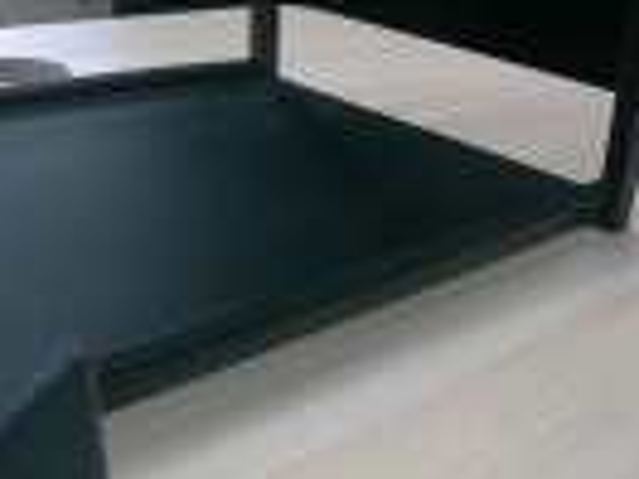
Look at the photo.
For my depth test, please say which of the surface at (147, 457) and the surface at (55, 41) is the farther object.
surface at (55, 41)

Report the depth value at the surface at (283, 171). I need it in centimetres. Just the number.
40.1

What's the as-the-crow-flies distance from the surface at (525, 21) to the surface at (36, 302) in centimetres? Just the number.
107.3

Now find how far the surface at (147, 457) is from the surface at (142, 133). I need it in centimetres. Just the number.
21.0

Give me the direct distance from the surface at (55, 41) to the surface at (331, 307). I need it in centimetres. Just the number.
35.4

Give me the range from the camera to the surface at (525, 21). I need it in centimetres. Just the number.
128.2

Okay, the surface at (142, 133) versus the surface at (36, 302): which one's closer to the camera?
surface at (36, 302)

